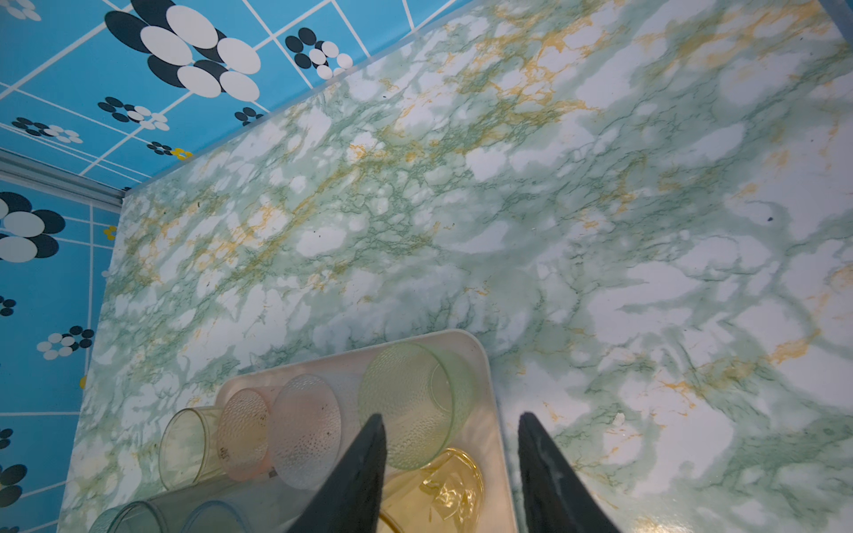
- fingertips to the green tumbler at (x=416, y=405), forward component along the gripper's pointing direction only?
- about 0.078 m
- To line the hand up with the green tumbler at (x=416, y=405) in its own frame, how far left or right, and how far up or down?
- left: 0.022 m / down: 0.089 m
